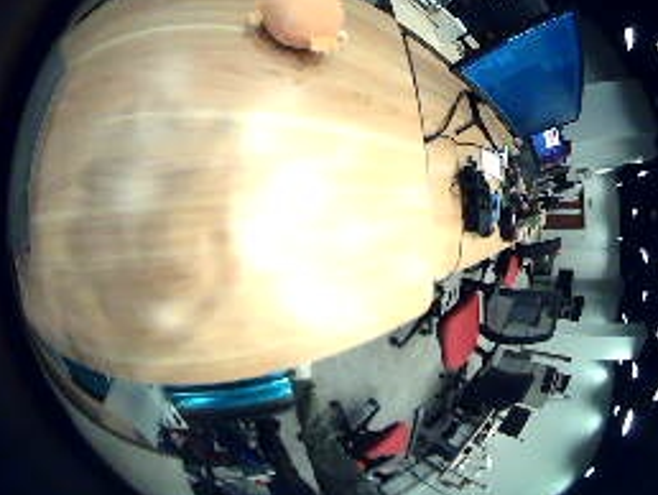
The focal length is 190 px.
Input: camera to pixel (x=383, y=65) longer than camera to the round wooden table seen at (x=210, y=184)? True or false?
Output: True.
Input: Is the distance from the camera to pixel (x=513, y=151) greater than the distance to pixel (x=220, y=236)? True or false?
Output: True.
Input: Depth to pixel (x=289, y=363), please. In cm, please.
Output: Pixel (x=289, y=363) is at a depth of 23.9 centimetres.
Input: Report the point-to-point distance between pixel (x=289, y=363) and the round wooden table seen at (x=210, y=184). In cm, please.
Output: Pixel (x=289, y=363) and the round wooden table seen at (x=210, y=184) are 23.6 centimetres apart.
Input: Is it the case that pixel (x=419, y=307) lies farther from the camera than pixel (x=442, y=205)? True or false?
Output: False.
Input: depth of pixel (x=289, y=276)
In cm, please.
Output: Pixel (x=289, y=276) sits 23.0 centimetres from the camera.
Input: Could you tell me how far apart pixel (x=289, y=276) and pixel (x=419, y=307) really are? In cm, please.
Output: Pixel (x=419, y=307) lies at a distance from pixel (x=289, y=276) of about 25.4 centimetres.
